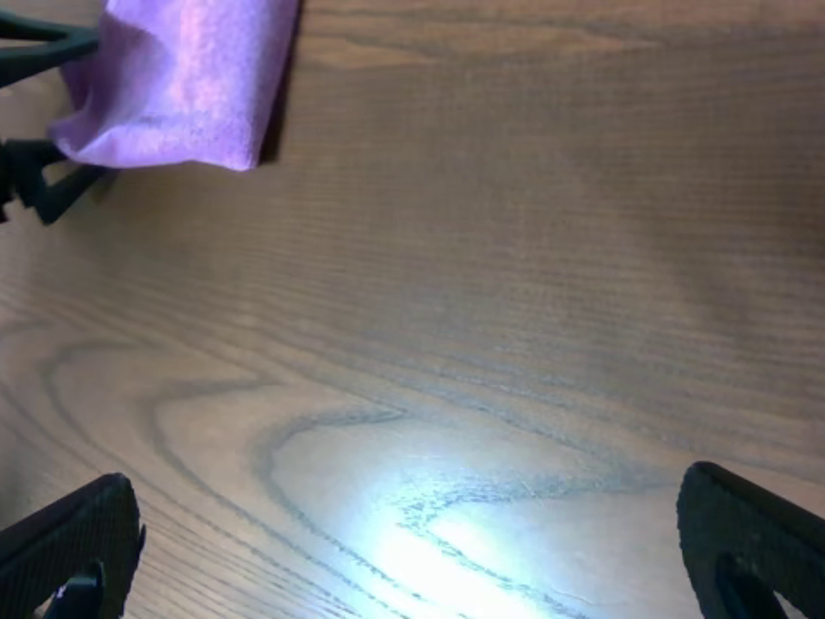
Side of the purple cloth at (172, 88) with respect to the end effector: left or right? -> Left
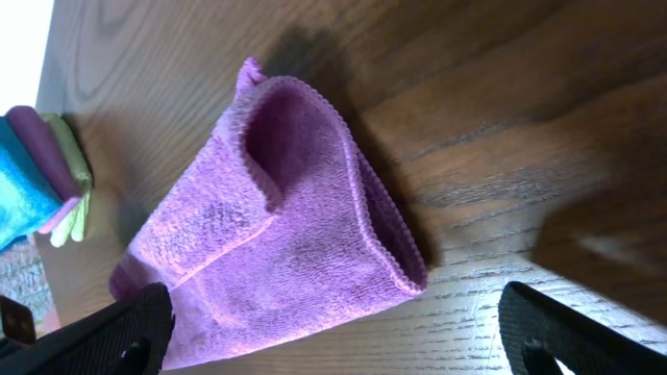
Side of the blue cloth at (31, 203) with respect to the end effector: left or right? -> Left
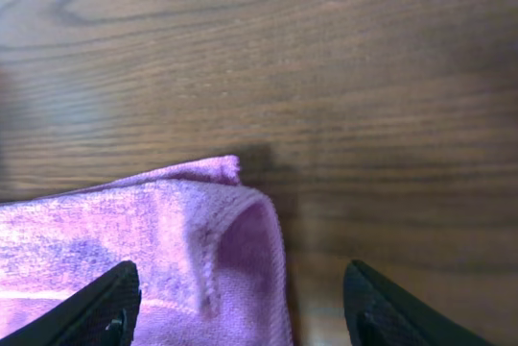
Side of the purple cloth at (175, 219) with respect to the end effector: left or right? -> Left
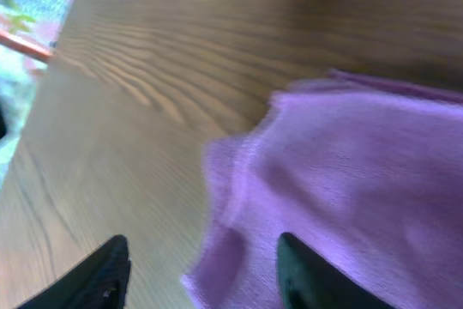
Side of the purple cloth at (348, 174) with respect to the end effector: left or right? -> Right
